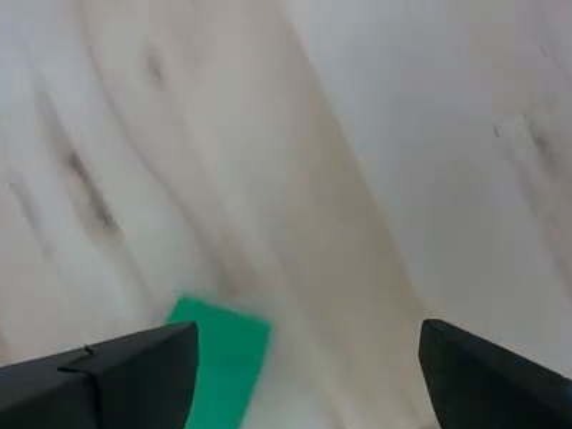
- Is the gap between the fingertips and the green block smaller than 2 centimeters?
- no
